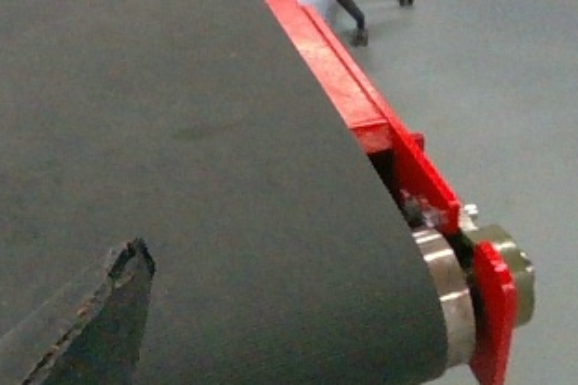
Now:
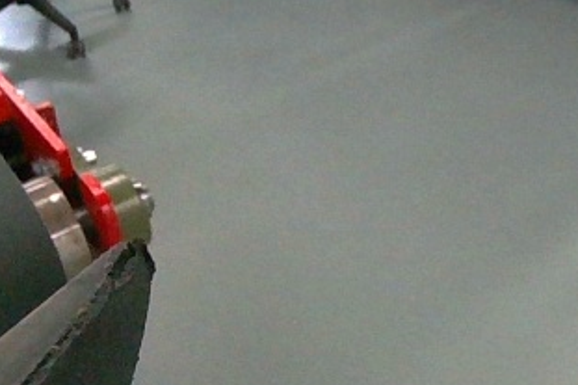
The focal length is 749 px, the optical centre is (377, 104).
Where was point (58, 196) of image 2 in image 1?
[447, 253]
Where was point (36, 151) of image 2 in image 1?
[410, 187]
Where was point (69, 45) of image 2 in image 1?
[354, 32]
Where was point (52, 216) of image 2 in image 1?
[442, 276]
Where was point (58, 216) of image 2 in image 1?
[448, 278]
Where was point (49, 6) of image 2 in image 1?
out of view
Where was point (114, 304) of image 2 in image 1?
on the gripper
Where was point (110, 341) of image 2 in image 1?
on the gripper
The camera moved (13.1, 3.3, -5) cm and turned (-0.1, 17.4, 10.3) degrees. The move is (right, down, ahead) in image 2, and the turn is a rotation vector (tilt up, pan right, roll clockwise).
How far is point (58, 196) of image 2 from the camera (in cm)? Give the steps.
In image 1: (447, 253)
Lens distortion: small
Without the rotation = (447, 253) rotated by (0.1, -17.4, -10.3) degrees = (244, 259)
Disparity in x = 244 - 58 = 186 px
Pixels from centre = 244 - 377 = -133 px
Depth = (focal length · move right - pixels from centre · move ahead) / disparity = (749 · 13.1 - (-133) · (-5)) / 186 = (9811.9 - 665) / 186 = 9146.9 / 186 = 49.2 cm
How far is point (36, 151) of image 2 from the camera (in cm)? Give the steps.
In image 1: (410, 187)
Lens distortion: small
Without the rotation = (410, 187) rotated by (0.1, -17.4, -10.3) degrees = (194, 202)
Disparity in x = 194 - 36 = 158 px
Pixels from centre = 194 - 377 = -183 px
Depth = (focal length · move right - pixels from centre · move ahead) / disparity = (749 · 13.1 - (-183) · (-5)) / 158 = (9811.9 - 915) / 158 = 8896.9 / 158 = 56.3 cm
